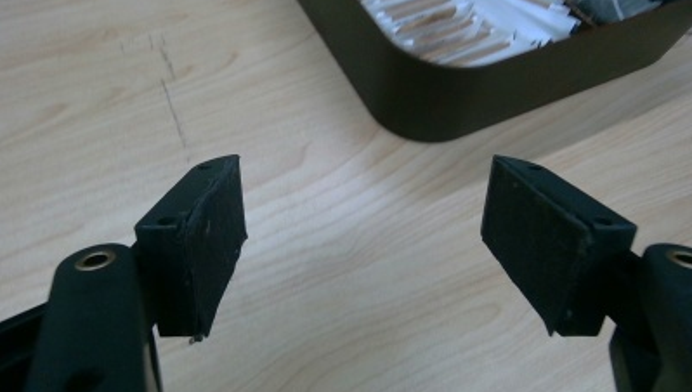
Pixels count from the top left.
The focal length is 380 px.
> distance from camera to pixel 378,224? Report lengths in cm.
Roughly 21.2 centimeters from the viewpoint.
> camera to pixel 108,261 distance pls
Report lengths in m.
The depth is 0.070 meters.
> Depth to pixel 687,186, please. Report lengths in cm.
23.3 centimeters from the camera.
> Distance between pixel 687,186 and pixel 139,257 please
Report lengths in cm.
Looks like 29.6 centimeters.
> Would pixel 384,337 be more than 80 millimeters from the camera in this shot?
yes
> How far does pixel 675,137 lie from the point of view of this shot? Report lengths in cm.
Somewhere near 25.1 centimeters.
